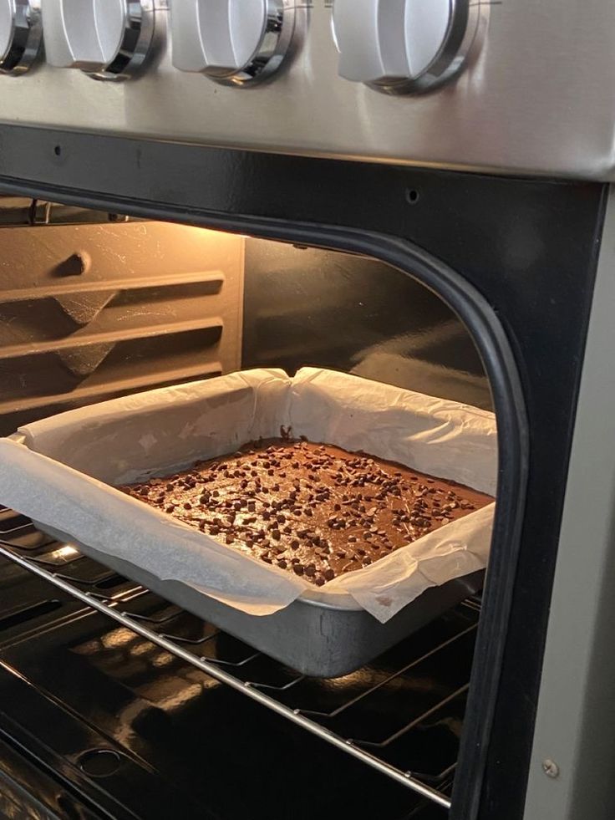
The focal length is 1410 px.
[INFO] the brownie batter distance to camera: 103.4 cm.
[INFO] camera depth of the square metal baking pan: 78.6 cm.
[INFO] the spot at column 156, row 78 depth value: 62.6 cm.
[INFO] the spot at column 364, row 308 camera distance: 97.6 cm.
